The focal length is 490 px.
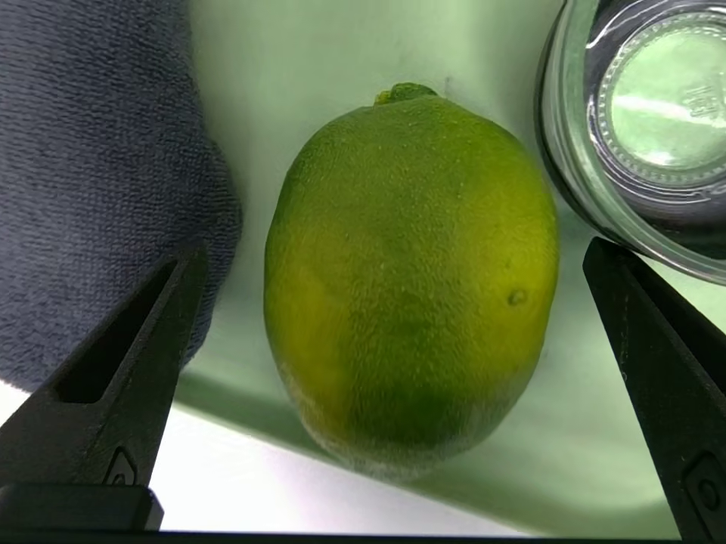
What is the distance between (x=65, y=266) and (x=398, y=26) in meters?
0.110

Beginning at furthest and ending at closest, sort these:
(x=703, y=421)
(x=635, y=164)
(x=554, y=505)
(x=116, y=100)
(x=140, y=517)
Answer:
(x=554, y=505) → (x=635, y=164) → (x=116, y=100) → (x=703, y=421) → (x=140, y=517)

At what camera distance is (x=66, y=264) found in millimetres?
112

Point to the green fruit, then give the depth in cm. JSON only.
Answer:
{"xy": [408, 280], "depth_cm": 8.6}

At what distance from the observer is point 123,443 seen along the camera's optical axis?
79 mm

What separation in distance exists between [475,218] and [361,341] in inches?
1.16

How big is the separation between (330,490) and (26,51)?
0.497 feet

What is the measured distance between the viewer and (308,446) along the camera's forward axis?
155mm

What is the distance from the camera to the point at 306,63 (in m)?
0.149

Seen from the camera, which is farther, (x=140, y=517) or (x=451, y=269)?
(x=451, y=269)

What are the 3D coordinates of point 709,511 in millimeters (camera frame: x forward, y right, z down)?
(80, 56, 39)

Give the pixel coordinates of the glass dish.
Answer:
[688, 128]

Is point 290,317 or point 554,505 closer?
point 290,317

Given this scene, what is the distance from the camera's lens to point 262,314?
0.531 ft

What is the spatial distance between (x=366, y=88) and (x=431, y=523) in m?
0.142

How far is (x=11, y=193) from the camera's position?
11.0cm

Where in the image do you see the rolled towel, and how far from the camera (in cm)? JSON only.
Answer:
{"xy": [76, 174], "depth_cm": 10.8}

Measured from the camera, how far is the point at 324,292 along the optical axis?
0.089m

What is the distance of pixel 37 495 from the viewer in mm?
61

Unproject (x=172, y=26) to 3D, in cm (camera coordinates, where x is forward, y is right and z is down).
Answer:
(11.3, -4.4, -5.7)
